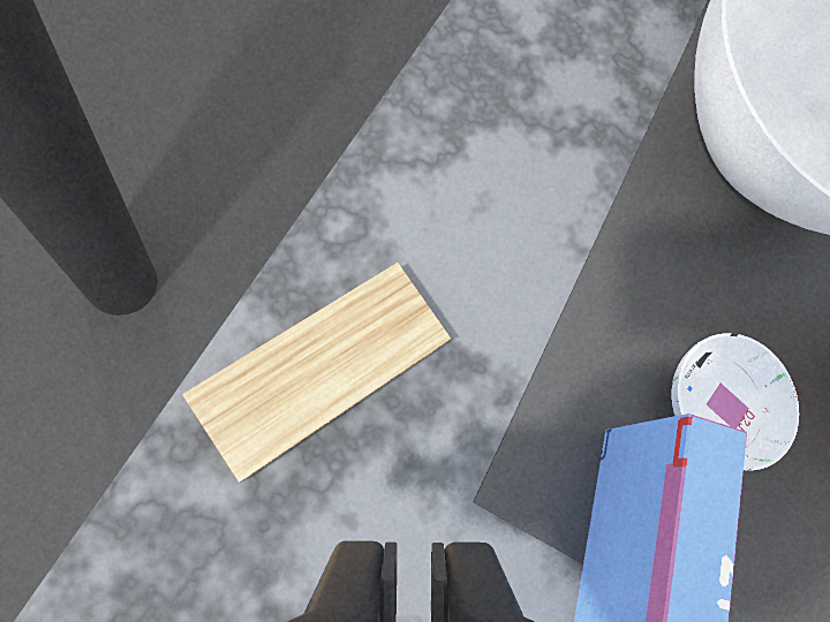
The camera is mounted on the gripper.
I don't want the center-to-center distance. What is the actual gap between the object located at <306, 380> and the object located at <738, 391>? approximately 0.08 m
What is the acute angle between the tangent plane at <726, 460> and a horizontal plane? approximately 0 deg
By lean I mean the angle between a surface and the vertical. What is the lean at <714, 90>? approximately 16 deg
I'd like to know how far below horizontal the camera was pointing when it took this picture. approximately 70 deg
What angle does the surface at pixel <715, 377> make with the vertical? approximately 90 deg
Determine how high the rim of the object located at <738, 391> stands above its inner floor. approximately 0.01 m
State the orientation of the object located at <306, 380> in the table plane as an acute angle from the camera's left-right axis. approximately 36 deg
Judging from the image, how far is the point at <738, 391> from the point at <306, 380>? approximately 0.17 m
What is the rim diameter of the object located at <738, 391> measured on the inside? approximately 0.05 m
